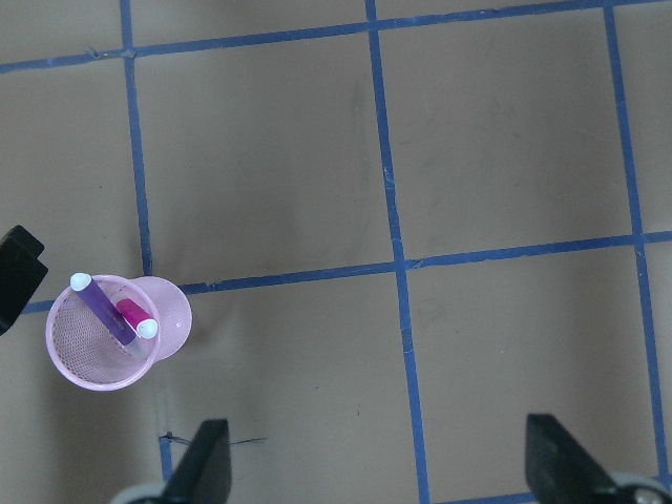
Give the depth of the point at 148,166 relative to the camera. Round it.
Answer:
19 inches
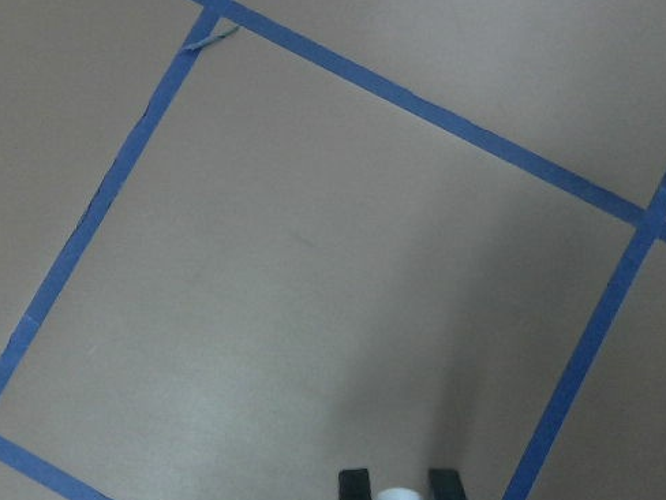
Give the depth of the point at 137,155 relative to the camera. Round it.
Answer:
12 inches
